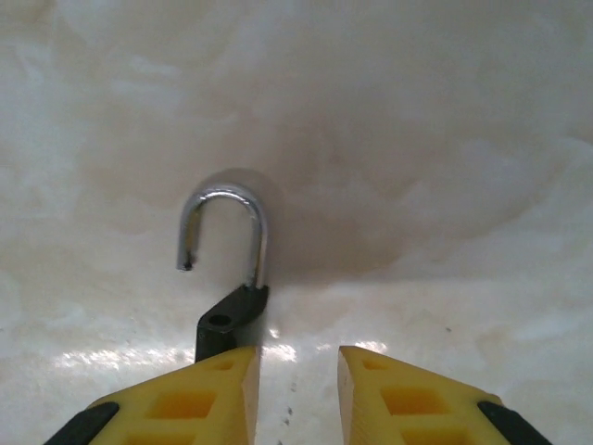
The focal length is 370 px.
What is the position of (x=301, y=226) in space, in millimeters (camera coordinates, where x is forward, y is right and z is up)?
(111, 1, 0)

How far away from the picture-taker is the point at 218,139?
10.4 centimetres

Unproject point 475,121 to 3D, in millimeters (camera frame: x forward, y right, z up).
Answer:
(106, 52, 30)

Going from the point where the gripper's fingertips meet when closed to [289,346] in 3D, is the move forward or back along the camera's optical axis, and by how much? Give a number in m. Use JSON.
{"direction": "forward", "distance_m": 0.027}

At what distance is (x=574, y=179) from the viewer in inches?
4.35

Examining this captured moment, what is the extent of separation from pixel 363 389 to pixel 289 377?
60 millimetres

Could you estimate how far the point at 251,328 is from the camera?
0.110 metres

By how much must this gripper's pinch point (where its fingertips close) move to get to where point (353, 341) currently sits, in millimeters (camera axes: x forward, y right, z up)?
(27, 18, -3)

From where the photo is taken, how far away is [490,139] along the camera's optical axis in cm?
10.7

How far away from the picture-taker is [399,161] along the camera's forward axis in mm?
108

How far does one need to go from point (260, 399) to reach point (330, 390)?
24 millimetres

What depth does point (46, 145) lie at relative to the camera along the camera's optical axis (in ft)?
0.338

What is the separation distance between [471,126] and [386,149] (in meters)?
0.026

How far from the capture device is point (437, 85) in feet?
0.338

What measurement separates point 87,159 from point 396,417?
0.102 metres

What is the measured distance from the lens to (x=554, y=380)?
0.416ft

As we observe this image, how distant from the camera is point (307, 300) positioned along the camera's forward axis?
117 millimetres

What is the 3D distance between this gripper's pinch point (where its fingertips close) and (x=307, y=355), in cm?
2.9

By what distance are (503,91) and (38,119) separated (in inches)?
5.22

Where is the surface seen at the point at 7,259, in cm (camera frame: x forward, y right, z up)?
(11.0, -8.8, -1.0)

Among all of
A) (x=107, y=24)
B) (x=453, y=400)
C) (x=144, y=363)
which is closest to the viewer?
(x=453, y=400)

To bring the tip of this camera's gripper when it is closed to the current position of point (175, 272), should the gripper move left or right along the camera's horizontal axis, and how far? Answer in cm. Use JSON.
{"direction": "left", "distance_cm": 3.8}

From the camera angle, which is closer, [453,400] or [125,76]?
[453,400]

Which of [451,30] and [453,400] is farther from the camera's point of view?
[451,30]

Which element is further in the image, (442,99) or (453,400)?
(442,99)

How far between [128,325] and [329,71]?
9.9cm

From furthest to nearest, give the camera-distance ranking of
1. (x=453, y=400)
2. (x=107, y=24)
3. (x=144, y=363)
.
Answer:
1. (x=144, y=363)
2. (x=107, y=24)
3. (x=453, y=400)
